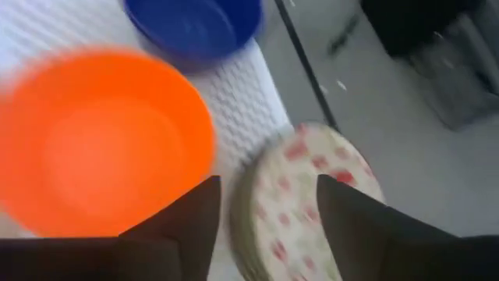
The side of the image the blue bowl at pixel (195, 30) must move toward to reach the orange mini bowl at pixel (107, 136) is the left.
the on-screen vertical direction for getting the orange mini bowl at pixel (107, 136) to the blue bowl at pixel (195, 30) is up
